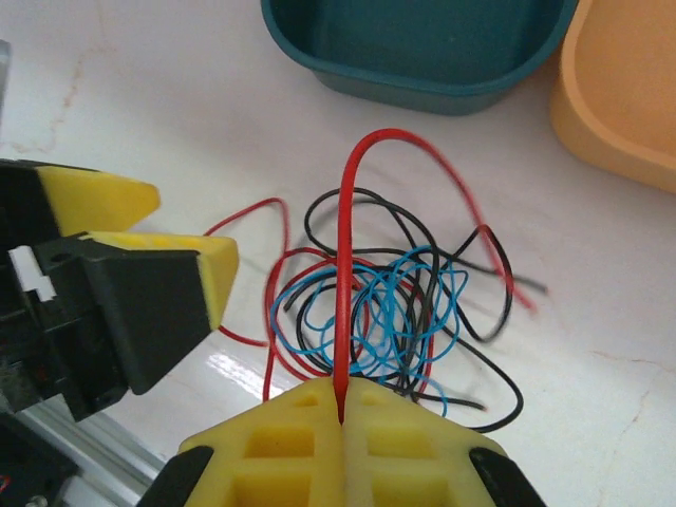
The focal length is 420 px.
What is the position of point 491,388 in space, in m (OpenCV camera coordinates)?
(0.098, 0.084, 0.259)

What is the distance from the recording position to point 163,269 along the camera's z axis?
14.3 centimetres

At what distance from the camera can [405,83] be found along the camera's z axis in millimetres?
213

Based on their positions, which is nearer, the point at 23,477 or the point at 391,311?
the point at 391,311

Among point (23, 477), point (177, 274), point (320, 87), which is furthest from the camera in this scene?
point (23, 477)

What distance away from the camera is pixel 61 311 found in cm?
13.3

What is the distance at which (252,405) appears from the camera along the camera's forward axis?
28.9cm

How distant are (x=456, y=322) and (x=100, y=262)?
0.206 metres

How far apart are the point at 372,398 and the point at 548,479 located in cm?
23.5

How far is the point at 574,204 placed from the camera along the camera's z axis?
25.4 centimetres

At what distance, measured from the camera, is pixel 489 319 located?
0.261 metres

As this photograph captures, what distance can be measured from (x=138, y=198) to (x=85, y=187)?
3.0 centimetres

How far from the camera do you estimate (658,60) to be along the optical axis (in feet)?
0.802

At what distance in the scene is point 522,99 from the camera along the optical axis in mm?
262

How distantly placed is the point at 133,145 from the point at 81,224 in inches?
4.43

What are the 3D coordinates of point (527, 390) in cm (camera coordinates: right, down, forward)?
(11.8, 8.5, 25.5)

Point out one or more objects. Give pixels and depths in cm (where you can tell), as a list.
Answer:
- table [633, 317]: 24.5 cm
- red cable [345, 254]
- teal bin [423, 53]: 27.3 cm

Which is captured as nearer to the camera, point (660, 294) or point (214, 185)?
point (660, 294)
